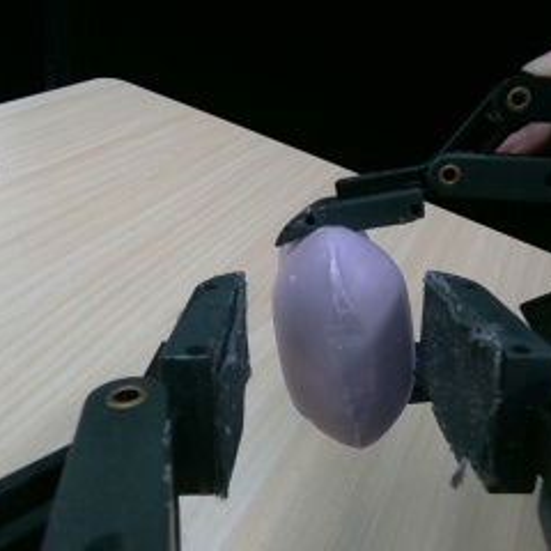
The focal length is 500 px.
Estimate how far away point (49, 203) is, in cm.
37.5
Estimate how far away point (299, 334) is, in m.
0.109
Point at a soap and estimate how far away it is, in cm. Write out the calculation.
Pixel: (340, 306)
Edges: (329, 229), (360, 447)
Size in the image = √((360 − 329)² + (447 − 229)²) = 220 px
Real size ≈ 5.0 cm
Depth = focal length × real size / size in the image = 500 × 5.0 / 220 = 11.4 cm
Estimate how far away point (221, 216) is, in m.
0.406
